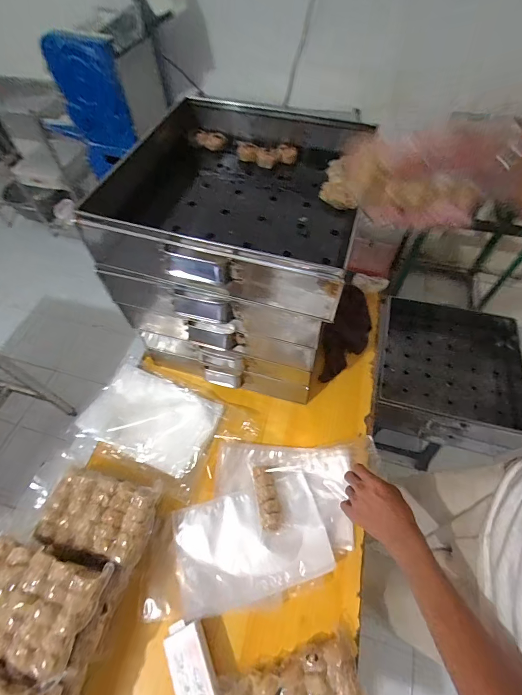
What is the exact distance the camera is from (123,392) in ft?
2.500

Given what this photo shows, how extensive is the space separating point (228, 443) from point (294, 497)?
0.172 metres

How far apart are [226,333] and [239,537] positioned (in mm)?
384

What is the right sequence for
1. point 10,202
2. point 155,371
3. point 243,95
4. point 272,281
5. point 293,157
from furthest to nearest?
point 10,202 → point 243,95 → point 155,371 → point 293,157 → point 272,281

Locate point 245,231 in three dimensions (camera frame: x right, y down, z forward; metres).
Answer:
(-0.026, -0.197, 0.550)

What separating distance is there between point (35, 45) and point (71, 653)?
1895 millimetres

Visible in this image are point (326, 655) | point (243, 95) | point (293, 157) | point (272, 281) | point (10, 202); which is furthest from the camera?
point (10, 202)

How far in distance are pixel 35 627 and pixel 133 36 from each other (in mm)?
1584

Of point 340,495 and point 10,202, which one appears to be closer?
point 340,495

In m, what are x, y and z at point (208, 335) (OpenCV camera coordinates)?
(-0.094, -0.022, 0.582)

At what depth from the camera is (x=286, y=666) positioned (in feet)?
1.632

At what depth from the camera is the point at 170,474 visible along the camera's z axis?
0.655m

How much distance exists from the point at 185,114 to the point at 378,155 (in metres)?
0.391

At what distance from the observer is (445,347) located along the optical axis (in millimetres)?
1088

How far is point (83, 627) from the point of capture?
17.91 inches

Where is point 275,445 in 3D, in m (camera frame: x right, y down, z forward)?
(0.031, 0.215, 0.710)

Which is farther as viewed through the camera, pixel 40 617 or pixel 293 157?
pixel 293 157

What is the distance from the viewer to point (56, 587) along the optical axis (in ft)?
1.545

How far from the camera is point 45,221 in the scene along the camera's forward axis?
205.3cm

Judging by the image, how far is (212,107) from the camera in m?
0.631

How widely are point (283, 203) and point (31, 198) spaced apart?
207.8cm

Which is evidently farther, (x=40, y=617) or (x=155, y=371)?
(x=155, y=371)

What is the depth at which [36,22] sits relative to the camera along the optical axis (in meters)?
1.193
